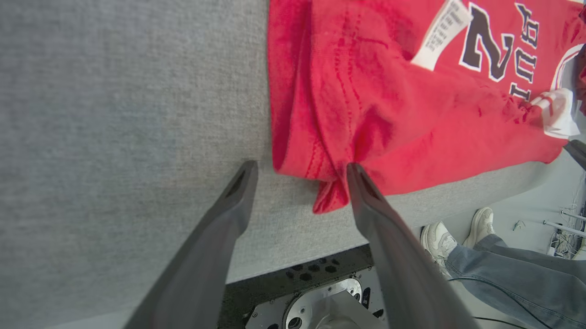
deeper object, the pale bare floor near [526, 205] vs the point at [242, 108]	The pale bare floor near [526, 205]
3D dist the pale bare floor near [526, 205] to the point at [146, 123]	74.3in
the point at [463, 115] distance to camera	6.7in
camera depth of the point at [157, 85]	3.1in
